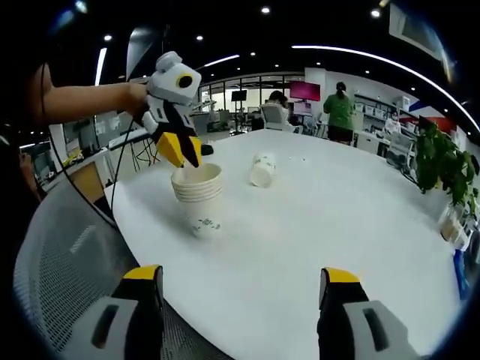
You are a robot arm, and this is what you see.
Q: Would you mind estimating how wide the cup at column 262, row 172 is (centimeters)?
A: approx. 6.1 centimeters
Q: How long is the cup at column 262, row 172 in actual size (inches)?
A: approx. 3.5 inches
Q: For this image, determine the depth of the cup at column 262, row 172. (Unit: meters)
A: approx. 0.368 meters
